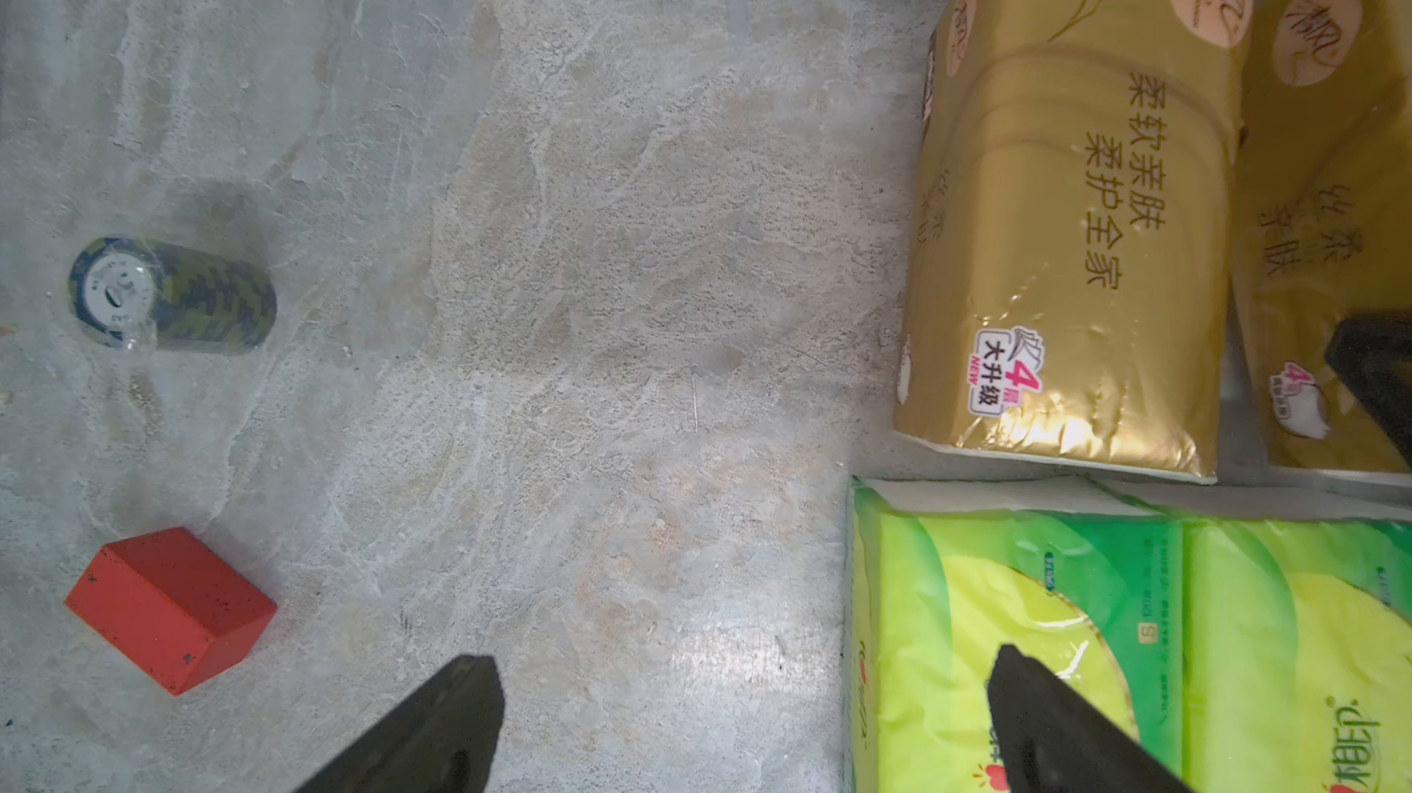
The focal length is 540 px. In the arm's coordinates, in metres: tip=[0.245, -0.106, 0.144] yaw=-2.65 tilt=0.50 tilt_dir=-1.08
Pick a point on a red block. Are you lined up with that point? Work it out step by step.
Red block: at (162, 598)
Where the gripper would land: (751, 501)
Error right in the picture: about -0.229 m
Error up in the picture: about -0.029 m
Picture right, in the arm's axes = (cos(yaw), sin(yaw)) = (cos(-2.65), sin(-2.65)) = (-0.882, -0.472)
Picture up, in the arm's axes = (-sin(yaw), cos(yaw)) = (0.472, -0.882)
Move = error right * picture right + error up * picture up = -0.229 * (-0.882, -0.472) + (-0.029) * (0.472, -0.882) = (0.188, 0.134) m
Target = tip + move = (0.245, -0.106) + (0.188, 0.134) = (0.433, 0.028) m
Length of the move = sqrt(0.188^2 + 0.134^2) = 0.231 m
Lined up (within 0.02 m)? 0.231 >= 0.02, so no
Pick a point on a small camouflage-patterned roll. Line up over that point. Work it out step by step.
Small camouflage-patterned roll: at (152, 295)
Where the gripper would land: (751, 501)
Error right in the picture: about -0.213 m
Error up in the picture: about 0.079 m
Picture right, in the arm's axes = (cos(yaw), sin(yaw)) = (cos(-2.65), sin(-2.65)) = (-0.882, -0.472)
Picture up, in the arm's axes = (-sin(yaw), cos(yaw)) = (0.472, -0.882)
Move = error right * picture right + error up * picture up = -0.213 * (-0.882, -0.472) + 0.079 * (0.472, -0.882) = (0.225, 0.031) m
Target = tip + move = (0.245, -0.106) + (0.225, 0.031) = (0.470, -0.075) m
Length of the move = sqrt(0.225^2 + 0.031^2) = 0.227 m
Already lined up (within 0.02 m)? 0.227 >= 0.02, so no
